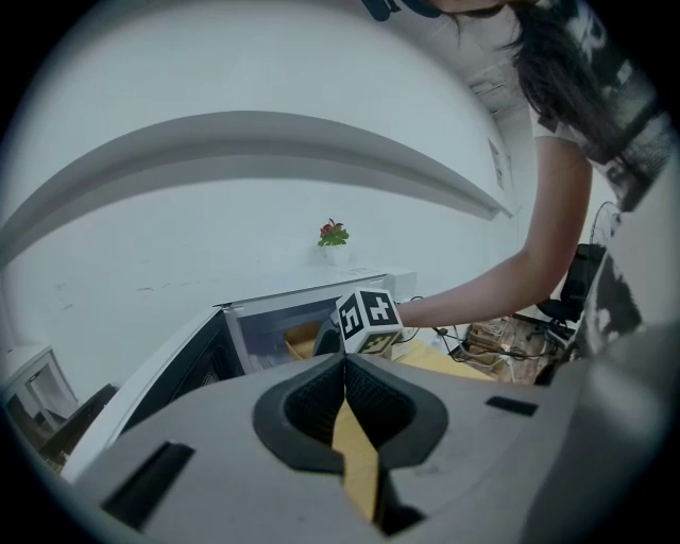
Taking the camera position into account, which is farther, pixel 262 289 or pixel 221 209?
pixel 221 209

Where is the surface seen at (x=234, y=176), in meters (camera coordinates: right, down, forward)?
(-0.387, -0.344, 0.468)

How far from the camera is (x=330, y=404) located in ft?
0.260

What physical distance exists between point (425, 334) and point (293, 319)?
930 mm

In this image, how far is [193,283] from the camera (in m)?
0.451

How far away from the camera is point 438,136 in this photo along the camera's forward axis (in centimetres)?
66.6

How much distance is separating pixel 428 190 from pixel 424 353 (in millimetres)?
923

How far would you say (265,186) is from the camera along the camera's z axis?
1.700 feet

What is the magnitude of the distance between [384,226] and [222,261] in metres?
0.704

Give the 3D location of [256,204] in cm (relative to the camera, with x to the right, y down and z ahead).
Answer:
(-30.5, -24.3, 51.5)

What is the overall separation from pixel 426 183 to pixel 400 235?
42.8 cm

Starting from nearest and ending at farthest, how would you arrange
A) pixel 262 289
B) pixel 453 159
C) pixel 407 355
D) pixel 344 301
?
pixel 344 301, pixel 262 289, pixel 407 355, pixel 453 159

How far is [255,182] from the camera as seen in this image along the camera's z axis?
19.77 inches

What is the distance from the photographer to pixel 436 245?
37.17 inches

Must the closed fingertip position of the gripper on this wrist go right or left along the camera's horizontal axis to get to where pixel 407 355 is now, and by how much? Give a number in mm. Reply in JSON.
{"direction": "right", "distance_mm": 194}

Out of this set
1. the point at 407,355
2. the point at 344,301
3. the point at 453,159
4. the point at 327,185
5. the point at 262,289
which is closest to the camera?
the point at 344,301

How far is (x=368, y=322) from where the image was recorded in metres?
0.184

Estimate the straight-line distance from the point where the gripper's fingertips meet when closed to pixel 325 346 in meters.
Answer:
0.220

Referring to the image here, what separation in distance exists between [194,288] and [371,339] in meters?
0.618

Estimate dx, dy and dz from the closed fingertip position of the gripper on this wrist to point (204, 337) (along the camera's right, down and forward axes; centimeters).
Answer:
(-17.1, 2.5, 3.9)

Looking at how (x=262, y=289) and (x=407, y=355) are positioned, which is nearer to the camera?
(x=262, y=289)

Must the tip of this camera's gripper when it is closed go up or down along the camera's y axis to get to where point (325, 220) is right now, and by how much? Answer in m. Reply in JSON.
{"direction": "up", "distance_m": 0.261}

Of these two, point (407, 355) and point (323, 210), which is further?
point (323, 210)

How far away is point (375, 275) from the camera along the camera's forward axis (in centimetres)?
36.5

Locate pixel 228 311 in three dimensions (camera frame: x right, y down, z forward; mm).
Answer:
(-185, 66, 229)

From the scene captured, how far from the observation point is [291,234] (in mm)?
580

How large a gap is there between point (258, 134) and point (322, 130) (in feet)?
0.762
